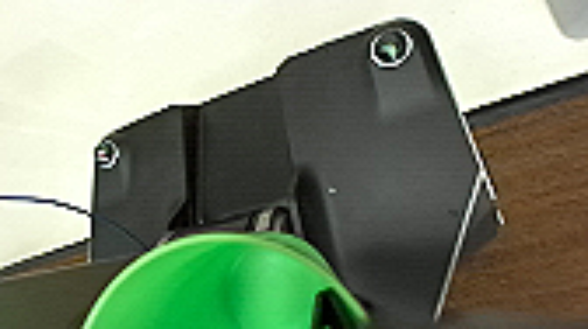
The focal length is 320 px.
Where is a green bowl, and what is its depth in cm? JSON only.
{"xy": [222, 285], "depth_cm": 16.9}
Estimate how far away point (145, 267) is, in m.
0.138
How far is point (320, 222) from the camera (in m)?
0.413
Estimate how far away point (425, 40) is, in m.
0.423
